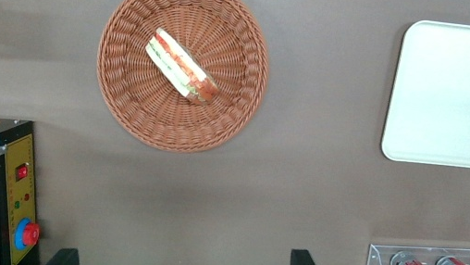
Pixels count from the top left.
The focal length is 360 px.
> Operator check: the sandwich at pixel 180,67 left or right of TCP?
Left
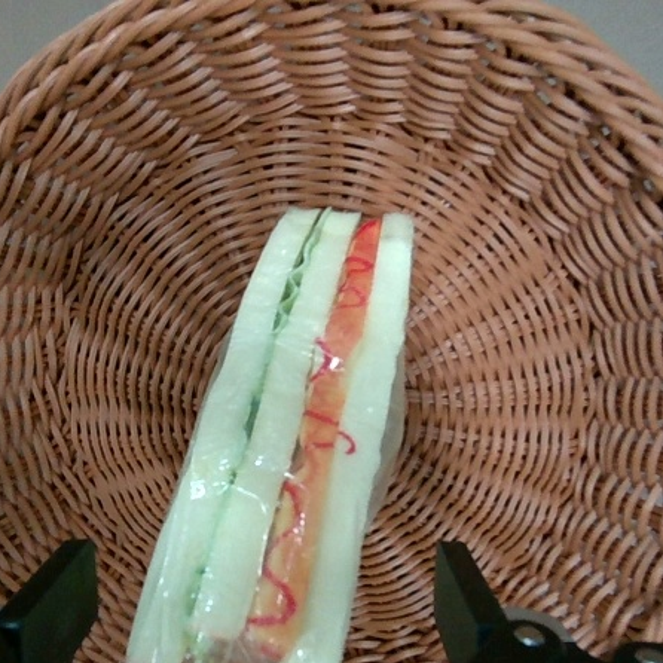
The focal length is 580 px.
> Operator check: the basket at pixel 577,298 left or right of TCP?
Right
